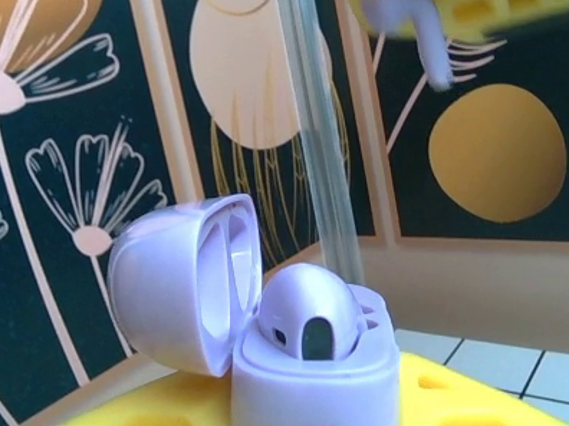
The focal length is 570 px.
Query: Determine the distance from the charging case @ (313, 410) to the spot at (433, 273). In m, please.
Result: It comes to 0.791 m.
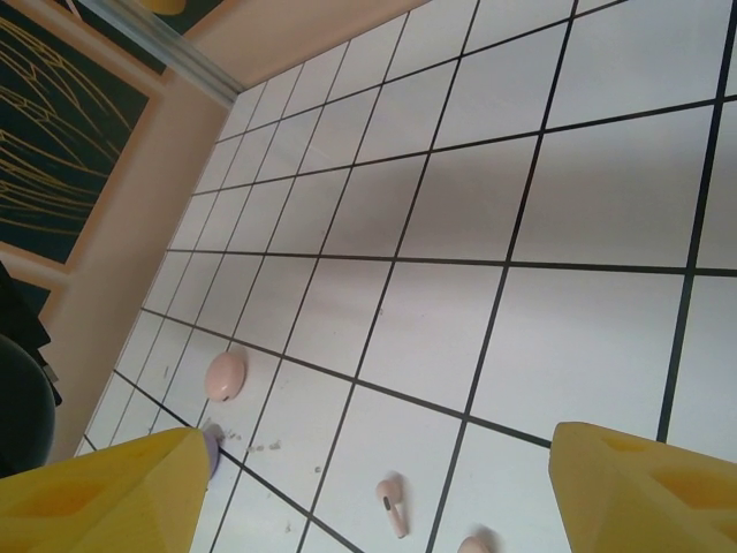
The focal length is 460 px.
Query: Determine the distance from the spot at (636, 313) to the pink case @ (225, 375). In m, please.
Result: It comes to 0.353 m.
